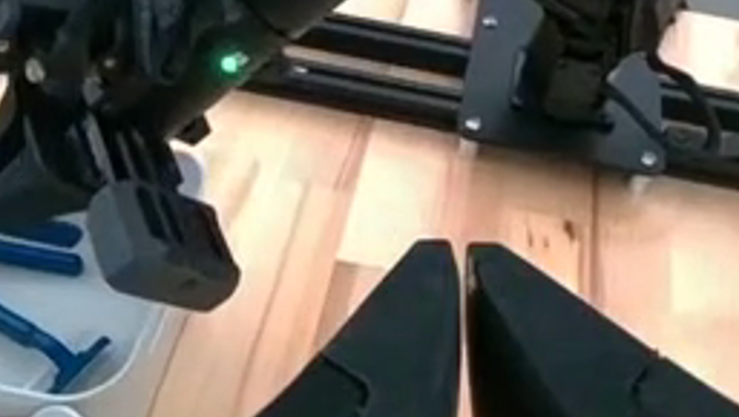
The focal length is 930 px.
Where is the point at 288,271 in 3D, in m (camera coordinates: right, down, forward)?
(-0.043, 0.033, 0.501)

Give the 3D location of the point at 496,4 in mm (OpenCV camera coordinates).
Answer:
(88, -142, 639)

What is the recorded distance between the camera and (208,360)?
46.1 cm

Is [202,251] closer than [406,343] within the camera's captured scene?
No

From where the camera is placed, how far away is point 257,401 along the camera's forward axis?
1.473 feet

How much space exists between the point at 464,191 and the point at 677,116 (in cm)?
15.9

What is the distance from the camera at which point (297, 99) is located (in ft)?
1.932

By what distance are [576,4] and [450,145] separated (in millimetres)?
127

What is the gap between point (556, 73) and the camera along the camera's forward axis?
0.544m

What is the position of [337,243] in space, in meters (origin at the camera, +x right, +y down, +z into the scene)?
(-0.017, 0.018, 0.517)

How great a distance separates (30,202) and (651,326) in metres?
0.322

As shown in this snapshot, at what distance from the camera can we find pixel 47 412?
352mm

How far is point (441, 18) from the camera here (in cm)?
65.4

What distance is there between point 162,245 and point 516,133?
31.1 cm

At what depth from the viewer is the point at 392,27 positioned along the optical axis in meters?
0.620

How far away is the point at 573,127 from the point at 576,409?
1.694 feet

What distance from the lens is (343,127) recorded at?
0.578 metres

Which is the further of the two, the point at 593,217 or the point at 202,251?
the point at 593,217

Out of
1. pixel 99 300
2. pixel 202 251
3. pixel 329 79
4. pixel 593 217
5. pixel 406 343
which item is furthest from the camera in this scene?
pixel 329 79

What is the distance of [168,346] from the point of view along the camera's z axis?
44.2 centimetres

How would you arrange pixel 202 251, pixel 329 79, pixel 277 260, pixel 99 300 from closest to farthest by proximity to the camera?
pixel 202 251 < pixel 99 300 < pixel 277 260 < pixel 329 79

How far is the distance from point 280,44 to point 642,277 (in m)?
0.283

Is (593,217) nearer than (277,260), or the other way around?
(277,260)
